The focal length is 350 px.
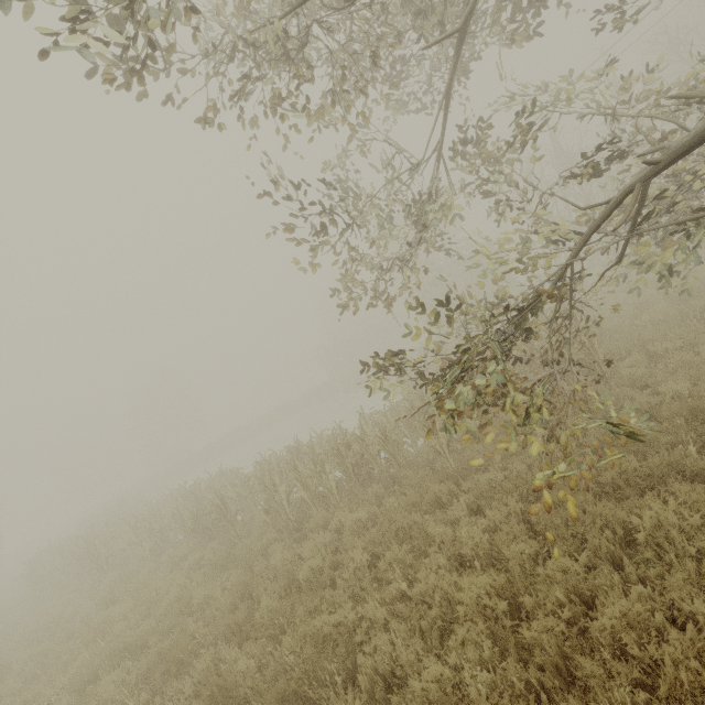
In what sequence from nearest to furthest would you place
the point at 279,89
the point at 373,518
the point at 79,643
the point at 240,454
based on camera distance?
the point at 279,89, the point at 373,518, the point at 79,643, the point at 240,454

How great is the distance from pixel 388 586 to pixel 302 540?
4346 millimetres

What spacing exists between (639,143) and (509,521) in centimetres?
824

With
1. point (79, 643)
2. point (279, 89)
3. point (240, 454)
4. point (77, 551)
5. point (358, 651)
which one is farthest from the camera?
point (240, 454)

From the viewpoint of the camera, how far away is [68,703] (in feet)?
22.6

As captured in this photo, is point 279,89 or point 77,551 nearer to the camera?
point 279,89

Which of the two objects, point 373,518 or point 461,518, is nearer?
point 461,518

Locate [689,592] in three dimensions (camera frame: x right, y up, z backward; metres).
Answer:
(3.18, -2.26, -3.33)

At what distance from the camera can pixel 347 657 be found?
4.63 m

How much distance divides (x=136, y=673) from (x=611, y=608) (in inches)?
320

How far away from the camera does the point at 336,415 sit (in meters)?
28.5

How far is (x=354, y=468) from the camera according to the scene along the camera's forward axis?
9398mm

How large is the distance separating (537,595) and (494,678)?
42.6 inches

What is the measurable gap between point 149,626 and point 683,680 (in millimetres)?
9646

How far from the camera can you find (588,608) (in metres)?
3.92

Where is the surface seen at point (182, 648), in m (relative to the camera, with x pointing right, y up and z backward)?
(-2.89, -5.02, -5.98)

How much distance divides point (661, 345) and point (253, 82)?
9990 millimetres

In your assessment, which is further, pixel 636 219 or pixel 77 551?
pixel 77 551

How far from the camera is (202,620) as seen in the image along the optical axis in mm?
7348

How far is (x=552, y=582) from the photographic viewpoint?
159 inches

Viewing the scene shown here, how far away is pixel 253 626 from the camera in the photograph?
6730 millimetres
